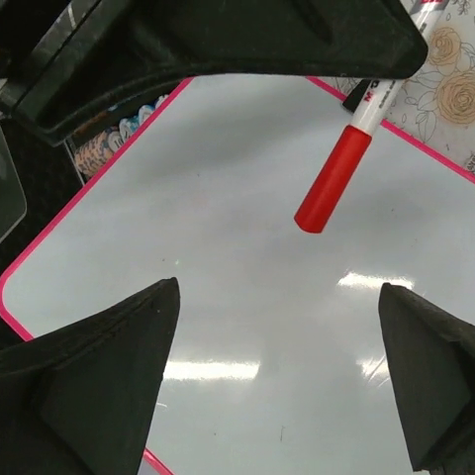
[request] Is the miss distance between the gripper's straight path and the small red cap seen at (322, 198) at most 1.2 cm?
[reply] no
[request] To be at the whiteboard seen at (278, 406), must the small red cap seen at (322, 198) go farther from the camera or closer to it?
[reply] farther
[request] Which way does the whiteboard seen at (278, 406) have to go in the picture to reach the small red cap seen at (322, 198)? Up or down?
[reply] up
